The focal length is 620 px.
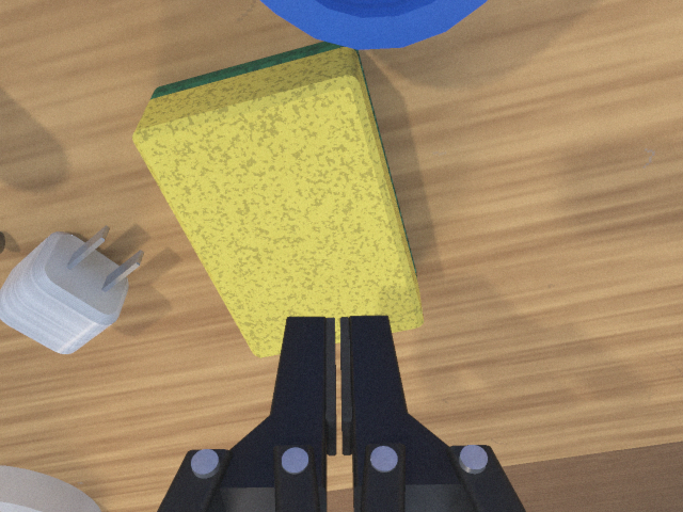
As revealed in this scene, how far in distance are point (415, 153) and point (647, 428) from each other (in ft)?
0.60

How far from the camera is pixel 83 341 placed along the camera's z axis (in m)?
0.20

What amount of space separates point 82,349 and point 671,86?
217mm

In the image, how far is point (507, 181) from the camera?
0.621 feet

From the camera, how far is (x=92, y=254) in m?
0.20

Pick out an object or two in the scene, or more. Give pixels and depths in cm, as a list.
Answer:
- sponge (285, 191): 15.9 cm
- plug (65, 291): 18.4 cm

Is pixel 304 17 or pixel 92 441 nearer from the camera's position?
pixel 304 17

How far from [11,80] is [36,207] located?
4.3 cm

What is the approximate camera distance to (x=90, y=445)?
11.03 inches

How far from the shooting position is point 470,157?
7.22 inches

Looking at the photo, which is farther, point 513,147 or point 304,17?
point 513,147

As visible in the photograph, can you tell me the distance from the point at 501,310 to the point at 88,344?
15.5cm

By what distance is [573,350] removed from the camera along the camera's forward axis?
24.1cm

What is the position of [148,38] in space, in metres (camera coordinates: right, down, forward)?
(-0.049, -0.056, 0.159)

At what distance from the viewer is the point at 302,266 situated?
175 mm

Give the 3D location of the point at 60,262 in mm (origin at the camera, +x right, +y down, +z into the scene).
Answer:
(-85, 2, 188)

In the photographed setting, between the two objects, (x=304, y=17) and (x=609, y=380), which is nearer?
(x=304, y=17)

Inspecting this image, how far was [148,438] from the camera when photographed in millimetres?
277
